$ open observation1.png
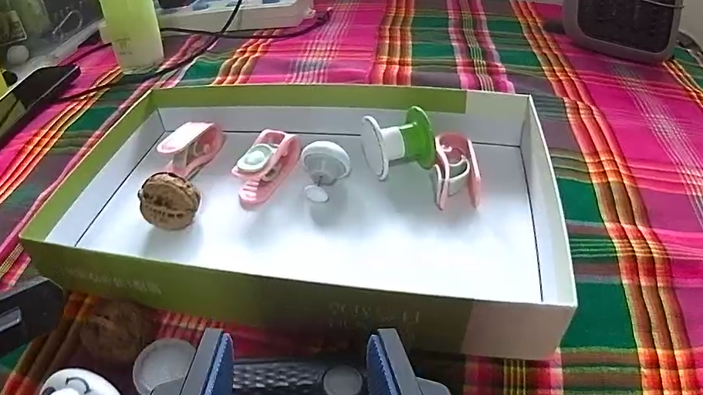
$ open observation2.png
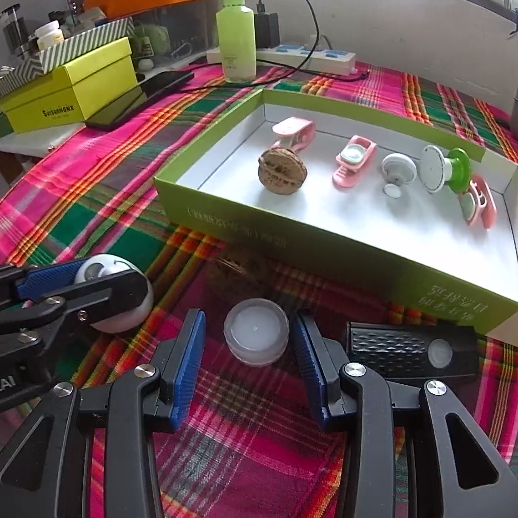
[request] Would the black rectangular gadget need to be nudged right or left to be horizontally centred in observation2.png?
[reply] Left.
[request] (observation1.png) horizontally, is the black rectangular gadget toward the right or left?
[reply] Left.
